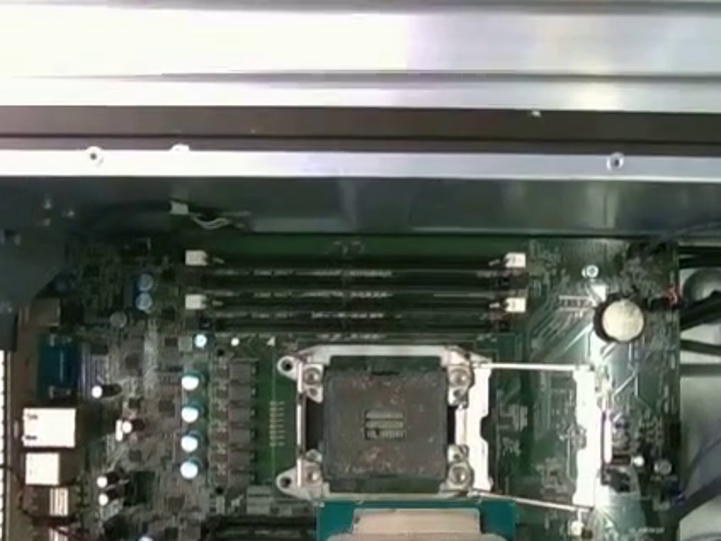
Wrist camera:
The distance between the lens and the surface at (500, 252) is 12.8 inches.
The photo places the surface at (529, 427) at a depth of 12.6 inches.
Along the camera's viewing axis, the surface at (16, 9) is 14.4 inches out.
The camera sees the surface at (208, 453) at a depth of 12.5 inches.
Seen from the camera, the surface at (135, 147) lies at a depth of 7.2 inches.
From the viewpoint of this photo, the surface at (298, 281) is 12.8 inches away.
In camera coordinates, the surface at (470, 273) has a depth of 12.8 inches.
